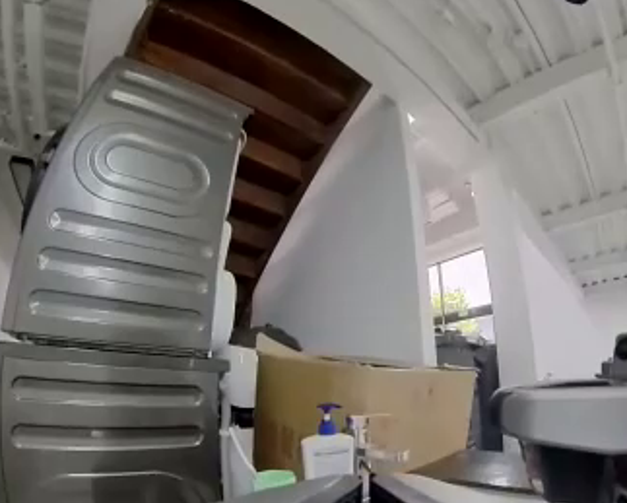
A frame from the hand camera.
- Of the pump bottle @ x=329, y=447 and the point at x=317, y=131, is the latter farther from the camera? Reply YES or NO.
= YES.
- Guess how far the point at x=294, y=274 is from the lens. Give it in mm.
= 2186
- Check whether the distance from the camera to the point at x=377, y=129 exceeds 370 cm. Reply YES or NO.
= NO.
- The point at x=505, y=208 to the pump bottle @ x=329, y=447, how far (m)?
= 2.030
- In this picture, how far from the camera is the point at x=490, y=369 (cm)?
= 159.7
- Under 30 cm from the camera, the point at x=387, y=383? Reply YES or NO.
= NO.
